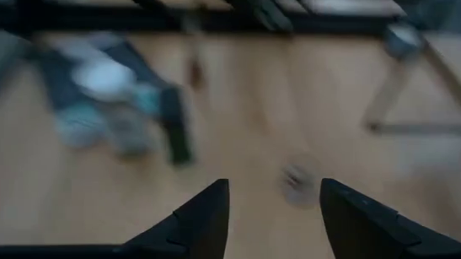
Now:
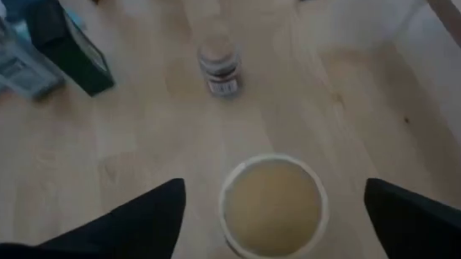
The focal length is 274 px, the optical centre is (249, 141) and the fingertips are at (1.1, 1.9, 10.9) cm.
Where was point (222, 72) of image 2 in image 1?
[298, 179]
